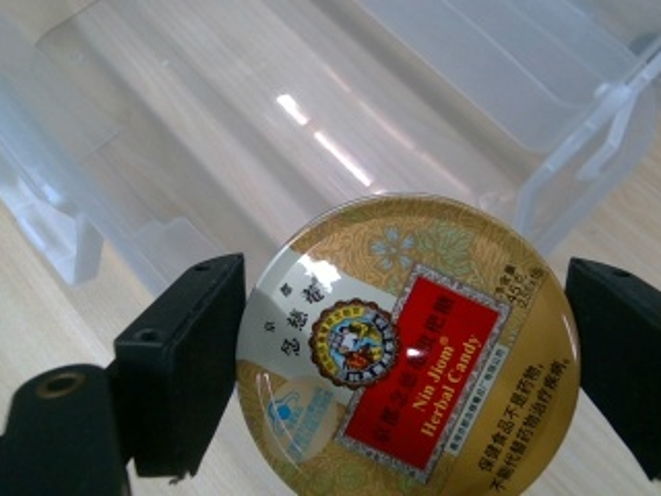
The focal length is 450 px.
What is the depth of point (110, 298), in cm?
24.8
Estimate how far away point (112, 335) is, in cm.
24.2
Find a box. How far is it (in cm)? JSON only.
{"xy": [191, 118], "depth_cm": 27.9}
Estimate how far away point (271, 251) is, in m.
0.256
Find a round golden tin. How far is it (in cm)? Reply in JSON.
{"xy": [410, 337], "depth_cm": 7.6}
